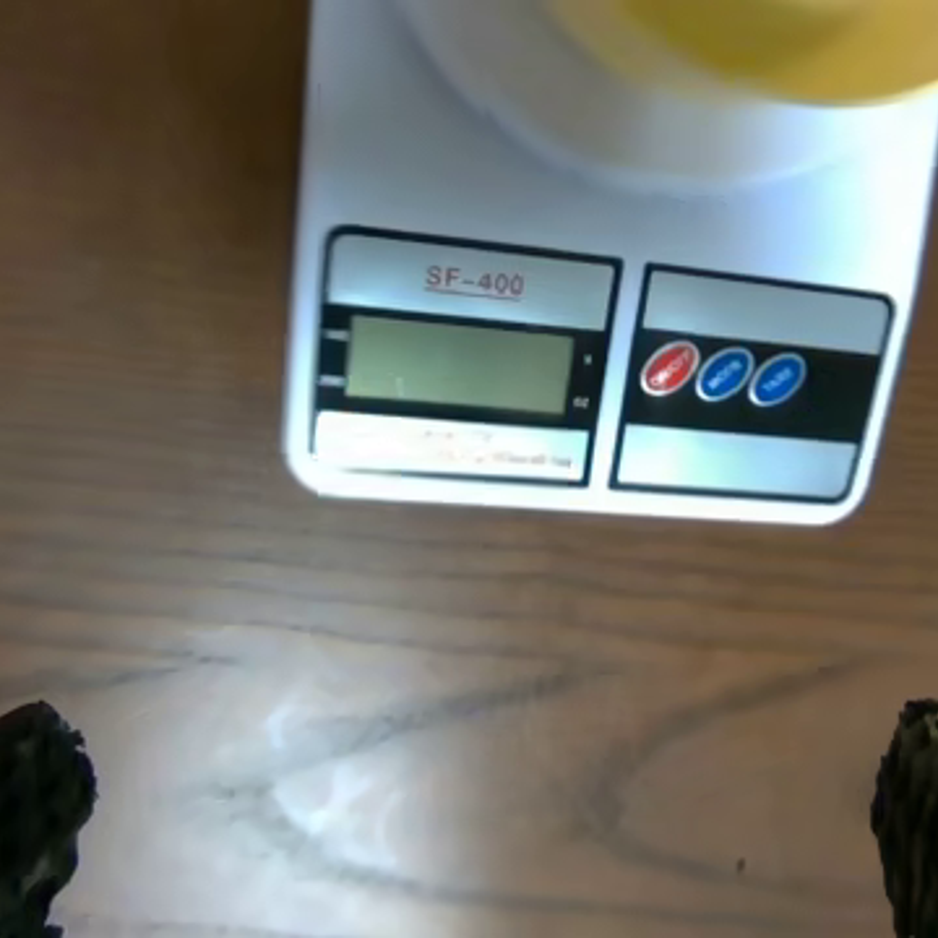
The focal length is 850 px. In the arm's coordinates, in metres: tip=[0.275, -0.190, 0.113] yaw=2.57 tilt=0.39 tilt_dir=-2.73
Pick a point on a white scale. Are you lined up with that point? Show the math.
White scale: at (592, 311)
Spot straight below the gripper: (377, 536)
Error right in the picture ≈ 0.048 m
Error up in the picture ≈ 0.056 m
Picture right, in the arm's axes = (cos(yaw), sin(yaw)) = (cos(2.57), sin(2.57)) = (-0.841, 0.541)
Picture up, in the arm's axes = (-sin(yaw), cos(yaw)) = (-0.541, -0.841)
Move = error right × picture right + error up × picture up = 0.048 × (-0.841, 0.541) + 0.056 × (-0.541, -0.841) = (-0.071, -0.021) m
New position = tip + move = (0.275, -0.190) + (-0.071, -0.021) = (0.204, -0.211) m
Distance to move = √((-0.071)² + (-0.021)²) = 0.074 m
Lined up (within 0.02 m)? 0.074 ≥ 0.02, so no
